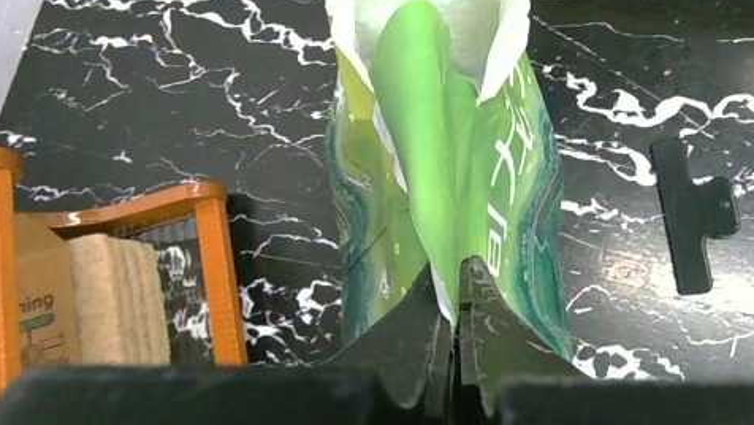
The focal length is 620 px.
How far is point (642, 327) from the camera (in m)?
0.390
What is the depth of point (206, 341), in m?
0.435
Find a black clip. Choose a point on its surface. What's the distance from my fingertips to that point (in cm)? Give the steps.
Where the fingertips would meet: at (456, 271), depth ~ 14.9 cm
Black clip: at (700, 213), depth ~ 39.3 cm
Ahead = object depth - fingertip depth = 39.3 - 14.9 = 24.4 cm
Right of the fingertips ~ 15.3 cm
Down from the fingertips ~ -0.5 cm
Total distance = sqrt(ahead**2 + right**2 + down**2) = sqrt(24.4**2 + 15.3**2 + (-0.5)**2) = 28.8 cm
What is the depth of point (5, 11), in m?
0.504
